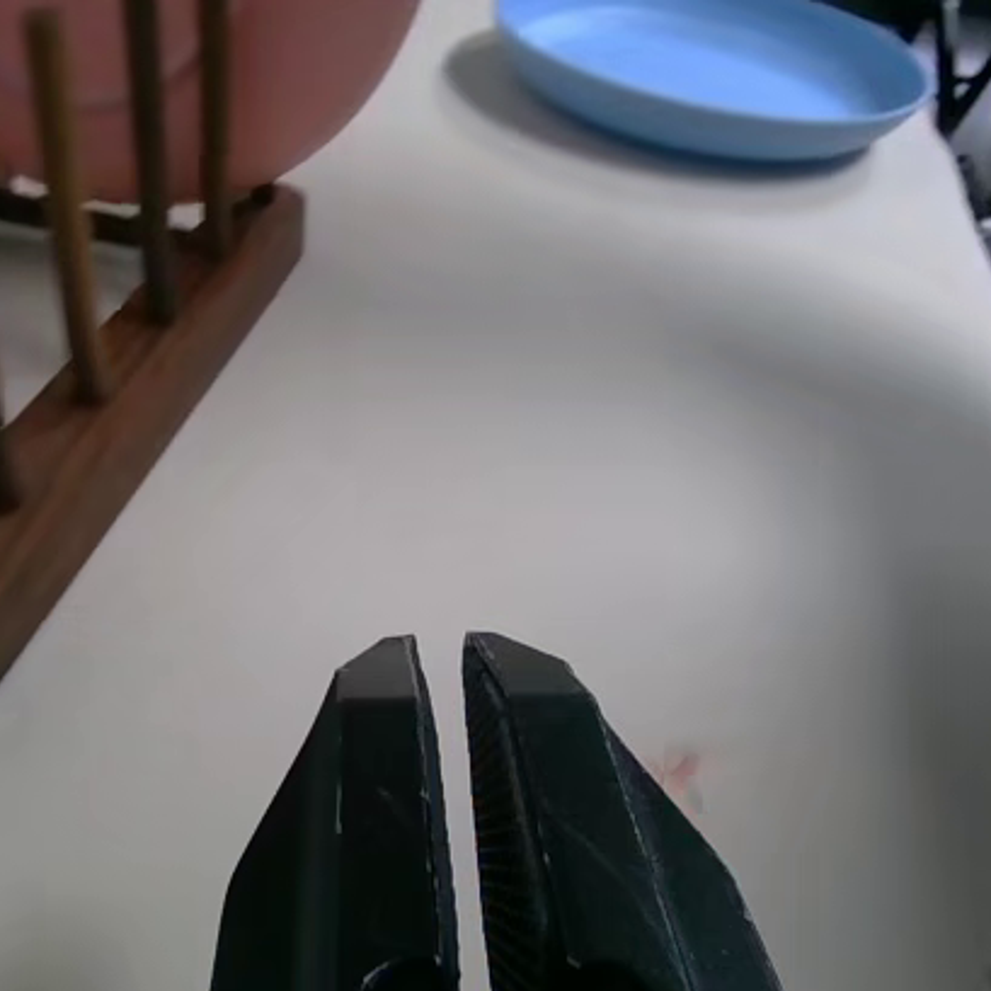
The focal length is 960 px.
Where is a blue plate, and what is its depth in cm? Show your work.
Pixel: (749, 83)
Edge pixels: (526, 81), (929, 81)
Size in pixels = 929 - 526 = 403 px
True size ~ 16.8 cm
Distance = focal length * true size / size in pixels = 960 * 16.8 / 403 = 40.0 cm
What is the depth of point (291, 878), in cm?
6.6
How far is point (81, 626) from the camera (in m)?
0.196
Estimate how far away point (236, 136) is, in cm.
23.7
